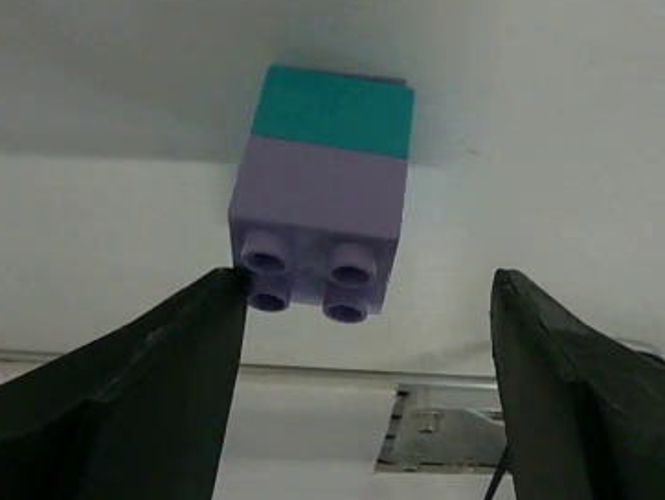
Check which of the spot at (74, 250) and the spot at (24, 447) is farther from the camera.
the spot at (74, 250)
What distance separates the spot at (627, 188) from the spot at (469, 309)? A rough figure will do.
78 millimetres
Looking at this photo, would you say the spot at (258, 335) is nearer to the camera than the spot at (627, 188)? Answer yes or no.
no
What distance is the spot at (469, 309) from the camera at? A rough figure will do.
242 millimetres
Give the 3D distance separating the spot at (76, 298) and the spot at (258, 335). A rough figure will do.
64 millimetres
